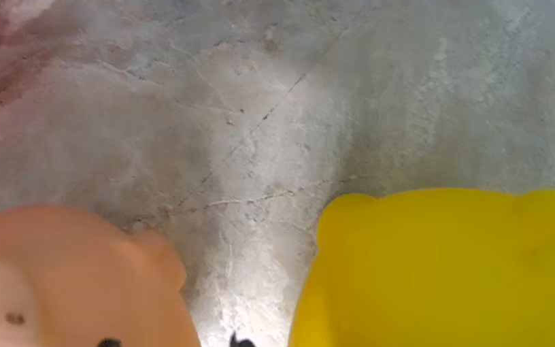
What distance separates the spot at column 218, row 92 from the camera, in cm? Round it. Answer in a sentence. The camera sees the spot at column 218, row 92 at a depth of 17 cm.
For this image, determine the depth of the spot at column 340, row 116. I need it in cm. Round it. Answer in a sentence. The spot at column 340, row 116 is at a depth of 18 cm.
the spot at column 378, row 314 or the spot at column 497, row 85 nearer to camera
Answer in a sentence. The nearer to the camera, of the spot at column 378, row 314 and the spot at column 497, row 85, is the spot at column 378, row 314.
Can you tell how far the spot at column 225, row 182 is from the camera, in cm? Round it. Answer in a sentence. Seen from the camera, the spot at column 225, row 182 lies at a depth of 18 cm.
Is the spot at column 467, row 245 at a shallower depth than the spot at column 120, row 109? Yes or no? yes
